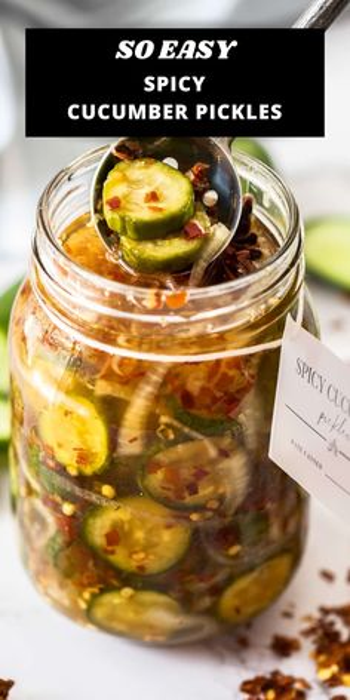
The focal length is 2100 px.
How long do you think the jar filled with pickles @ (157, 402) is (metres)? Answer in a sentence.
The physical length of the jar filled with pickles @ (157, 402) comes to roughly 0.129 m.
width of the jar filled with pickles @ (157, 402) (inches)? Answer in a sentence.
A grasp on the jar filled with pickles @ (157, 402) requires a jaw opening of about 2.7 in.
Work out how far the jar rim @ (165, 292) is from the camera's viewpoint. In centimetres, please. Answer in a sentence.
The camera sees the jar rim @ (165, 292) at a depth of 54.2 cm.
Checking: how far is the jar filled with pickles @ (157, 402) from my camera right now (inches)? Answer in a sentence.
The distance from the camera to the jar filled with pickles @ (157, 402) is 21.5 in.
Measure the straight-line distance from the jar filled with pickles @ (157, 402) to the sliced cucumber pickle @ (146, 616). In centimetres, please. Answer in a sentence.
Measured point to point, the jar filled with pickles @ (157, 402) and the sliced cucumber pickle @ (146, 616) are 7.9 cm apart.
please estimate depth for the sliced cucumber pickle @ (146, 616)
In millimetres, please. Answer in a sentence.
The distance between the lens and the sliced cucumber pickle @ (146, 616) is 595 mm.
